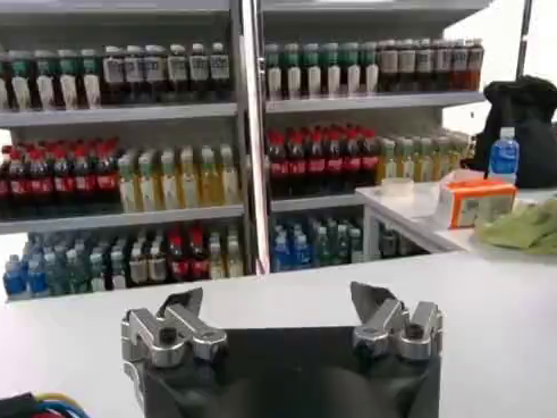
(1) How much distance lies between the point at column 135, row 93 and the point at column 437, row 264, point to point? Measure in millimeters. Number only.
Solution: 1113
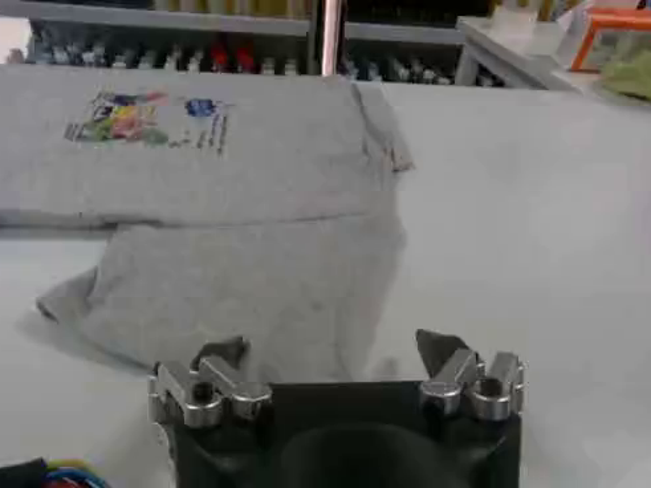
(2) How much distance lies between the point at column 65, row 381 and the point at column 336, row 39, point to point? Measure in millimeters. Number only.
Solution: 1165
